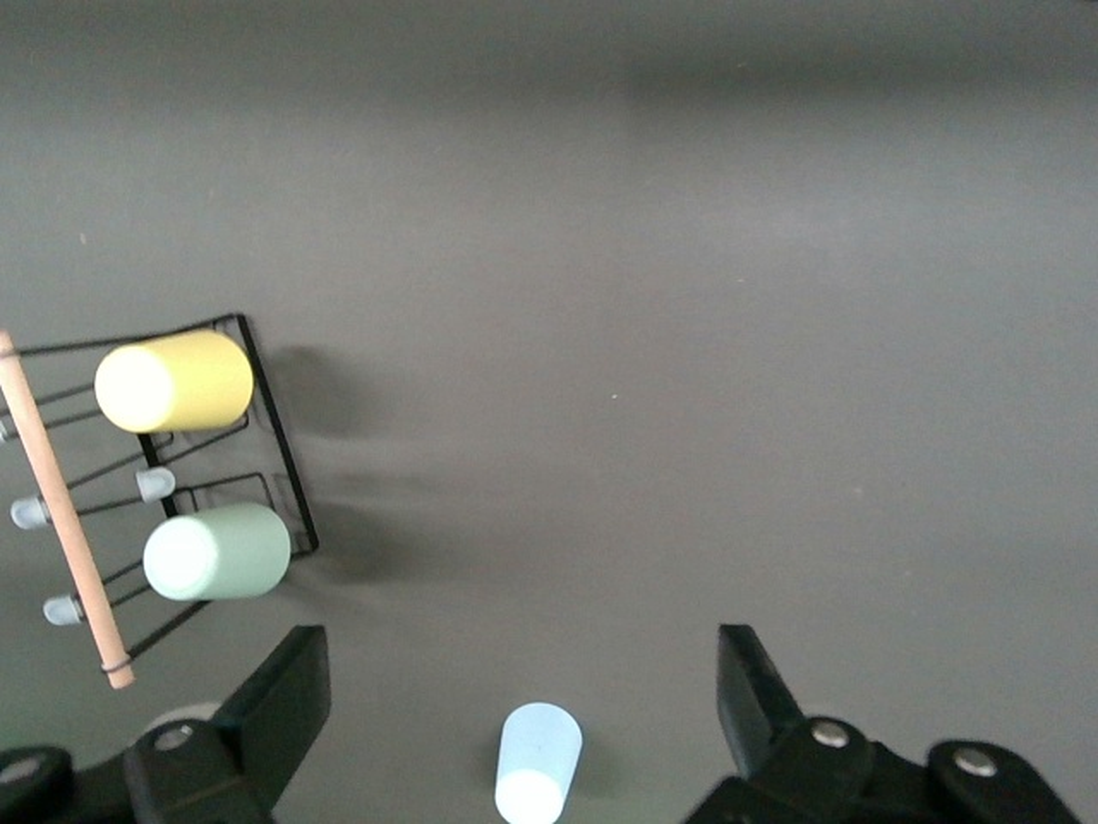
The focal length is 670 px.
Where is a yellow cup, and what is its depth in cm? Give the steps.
Pixel: (180, 381)
Opposite edges: (99, 400), (252, 370)
Size in the image = √((252 − 99)² + (400 − 370)²) = 156 px
Real size ≈ 10.6 cm
Depth = focal length × real size / size in the image = 670 × 10.6 / 156 = 45.5 cm
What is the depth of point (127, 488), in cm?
61.9
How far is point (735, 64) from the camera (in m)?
0.500
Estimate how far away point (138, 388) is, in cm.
43.6
